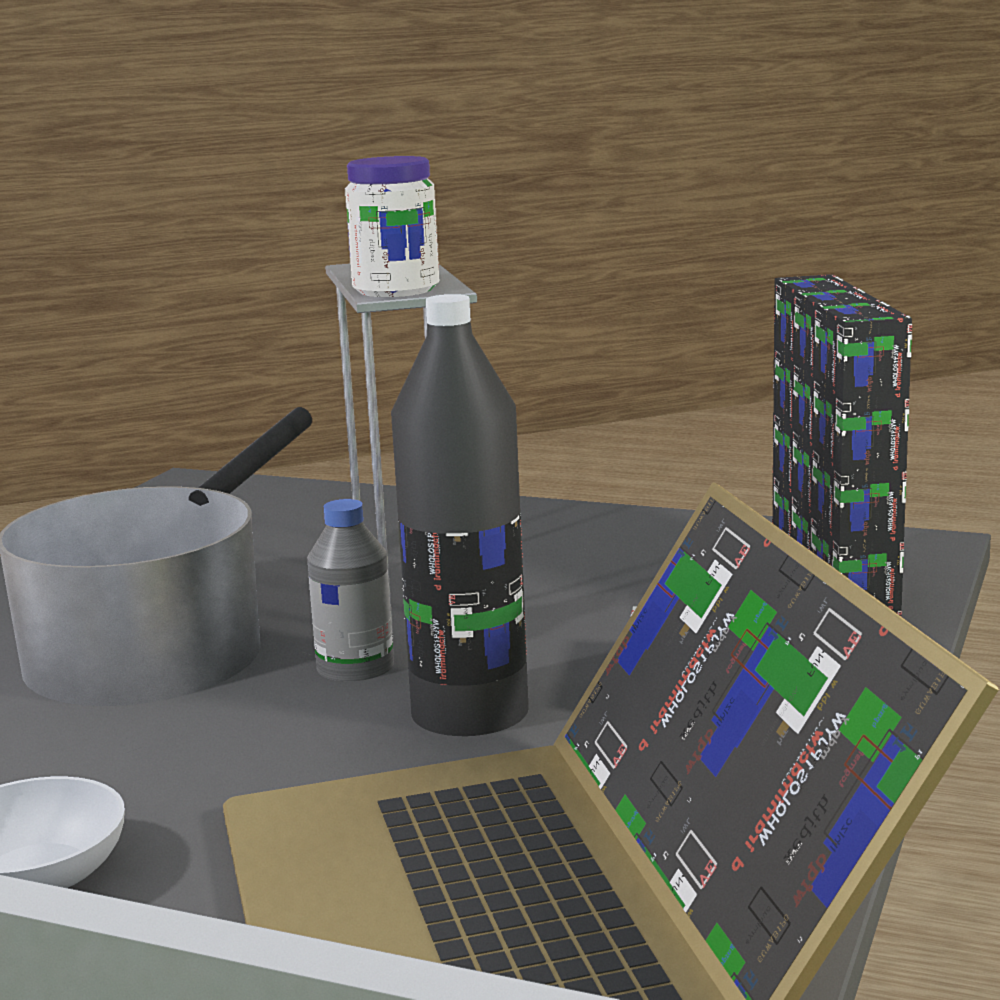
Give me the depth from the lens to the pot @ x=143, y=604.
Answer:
3.9 feet
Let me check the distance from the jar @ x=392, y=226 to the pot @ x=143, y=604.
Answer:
1.1 feet
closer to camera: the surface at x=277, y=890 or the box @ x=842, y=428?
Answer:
The surface at x=277, y=890
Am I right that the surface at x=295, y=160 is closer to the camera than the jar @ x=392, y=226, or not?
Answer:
No
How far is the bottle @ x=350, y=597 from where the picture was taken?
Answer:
4.0 feet
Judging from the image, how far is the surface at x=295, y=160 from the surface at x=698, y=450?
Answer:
4.5 feet
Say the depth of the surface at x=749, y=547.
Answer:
3.3 feet
